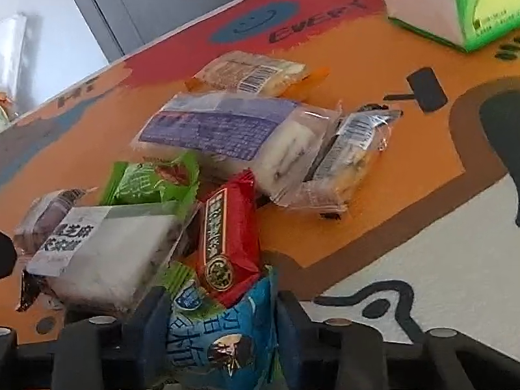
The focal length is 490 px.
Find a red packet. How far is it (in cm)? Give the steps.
Position in the image: (229, 240)
Edge pixels: (198, 243), (259, 237)
Size in the image = sqrt((259 - 198)^2 + (243 - 237)^2) = 61 px
True size: about 2.4 cm
Distance from the camera = focal length * true size / size in the image = 490 * 2.4 / 61 = 19.3 cm
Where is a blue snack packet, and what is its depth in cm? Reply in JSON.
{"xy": [225, 344], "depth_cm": 12.1}
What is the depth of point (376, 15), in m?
0.359
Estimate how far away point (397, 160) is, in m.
0.213
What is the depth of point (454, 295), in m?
0.146
